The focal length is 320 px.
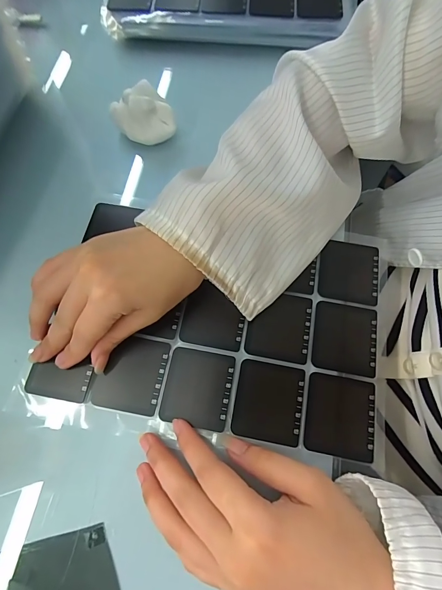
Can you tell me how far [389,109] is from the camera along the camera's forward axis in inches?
9.92

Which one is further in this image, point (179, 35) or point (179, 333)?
point (179, 35)

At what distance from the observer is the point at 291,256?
25.5 cm

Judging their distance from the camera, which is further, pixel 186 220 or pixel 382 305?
pixel 382 305

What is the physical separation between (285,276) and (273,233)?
0.116ft

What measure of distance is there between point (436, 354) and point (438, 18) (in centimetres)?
23.7

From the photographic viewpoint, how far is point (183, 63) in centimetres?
39.7

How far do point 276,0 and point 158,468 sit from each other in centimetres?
61.9

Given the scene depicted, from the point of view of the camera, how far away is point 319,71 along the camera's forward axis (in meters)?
0.25

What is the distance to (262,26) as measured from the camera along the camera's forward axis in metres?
0.35

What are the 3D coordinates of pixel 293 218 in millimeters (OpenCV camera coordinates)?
(55, -58, 244)

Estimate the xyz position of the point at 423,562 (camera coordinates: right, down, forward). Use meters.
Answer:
(0.102, 0.135, 0.163)

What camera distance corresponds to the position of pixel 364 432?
234mm

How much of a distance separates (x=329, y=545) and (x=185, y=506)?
82 millimetres

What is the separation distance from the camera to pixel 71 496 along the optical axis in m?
0.23

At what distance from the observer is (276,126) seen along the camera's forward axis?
0.25 meters

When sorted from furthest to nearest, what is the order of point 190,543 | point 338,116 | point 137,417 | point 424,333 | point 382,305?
point 382,305, point 424,333, point 338,116, point 137,417, point 190,543

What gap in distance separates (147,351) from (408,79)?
0.940 ft

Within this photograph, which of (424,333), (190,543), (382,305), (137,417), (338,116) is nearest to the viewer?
(190,543)

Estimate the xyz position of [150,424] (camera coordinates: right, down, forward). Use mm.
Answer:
(-52, 94, 236)

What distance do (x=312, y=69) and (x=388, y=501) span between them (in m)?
0.31

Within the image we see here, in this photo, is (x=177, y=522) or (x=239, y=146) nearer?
(x=177, y=522)

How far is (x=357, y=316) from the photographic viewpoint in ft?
0.87
